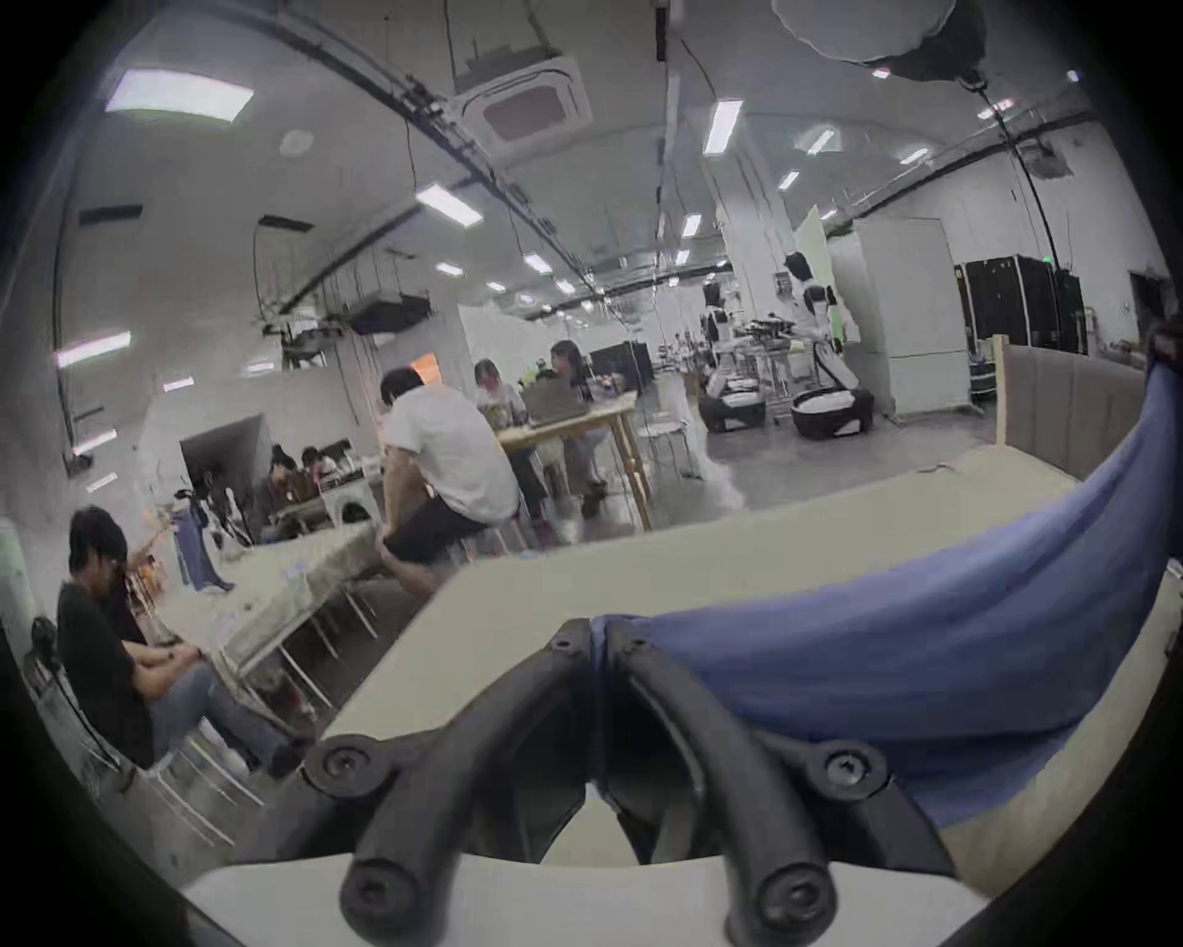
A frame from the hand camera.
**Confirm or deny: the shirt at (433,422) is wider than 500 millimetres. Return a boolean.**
False

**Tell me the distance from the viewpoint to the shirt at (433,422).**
Roughly 1.321 metres.

